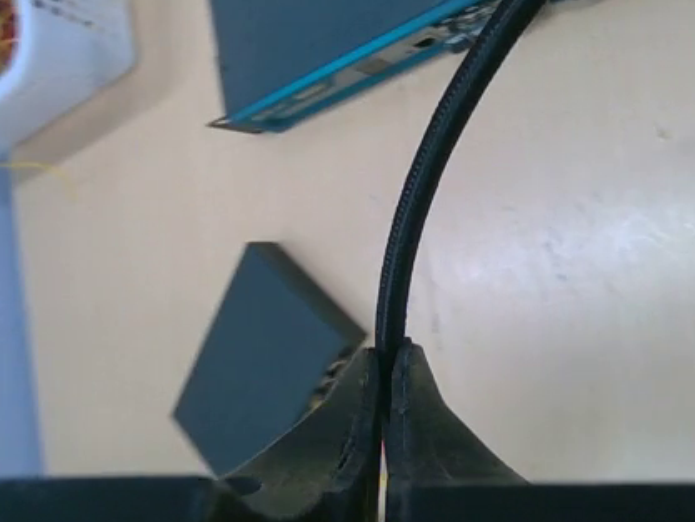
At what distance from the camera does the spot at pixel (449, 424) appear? About 9.6 cm from the camera.
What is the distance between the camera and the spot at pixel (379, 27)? It's roughly 33.6 cm from the lens.
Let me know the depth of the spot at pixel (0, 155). I'd estimate 71.2 cm.
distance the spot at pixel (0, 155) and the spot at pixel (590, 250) Just about 62.9 cm.
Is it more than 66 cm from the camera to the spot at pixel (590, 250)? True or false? False.
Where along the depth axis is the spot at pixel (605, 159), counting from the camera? About 30.3 cm.
